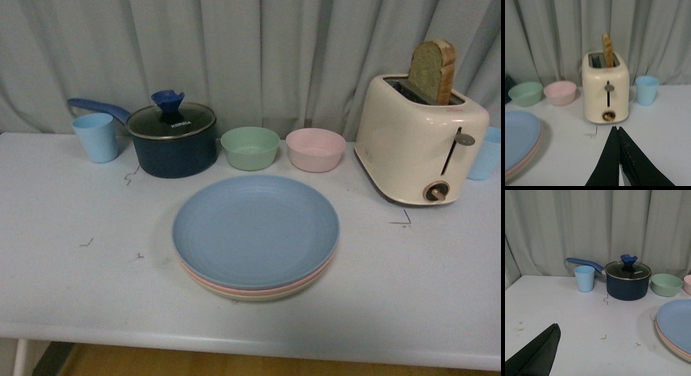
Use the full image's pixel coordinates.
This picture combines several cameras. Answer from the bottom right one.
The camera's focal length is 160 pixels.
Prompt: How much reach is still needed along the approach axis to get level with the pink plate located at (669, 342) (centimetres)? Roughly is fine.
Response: 19 cm

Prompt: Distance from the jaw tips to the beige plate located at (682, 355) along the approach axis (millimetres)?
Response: 166 mm

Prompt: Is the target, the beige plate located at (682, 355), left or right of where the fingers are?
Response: right

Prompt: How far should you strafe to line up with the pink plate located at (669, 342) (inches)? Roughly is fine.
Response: right: 5 in

